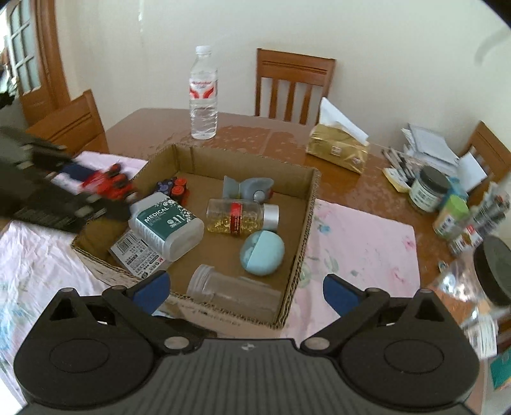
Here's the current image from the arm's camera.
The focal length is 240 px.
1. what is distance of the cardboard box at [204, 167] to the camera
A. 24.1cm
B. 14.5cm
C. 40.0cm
C
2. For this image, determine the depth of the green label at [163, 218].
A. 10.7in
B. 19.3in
A
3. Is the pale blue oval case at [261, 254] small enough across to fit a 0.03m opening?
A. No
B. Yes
A
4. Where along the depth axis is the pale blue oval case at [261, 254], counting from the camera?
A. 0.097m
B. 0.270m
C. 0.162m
B
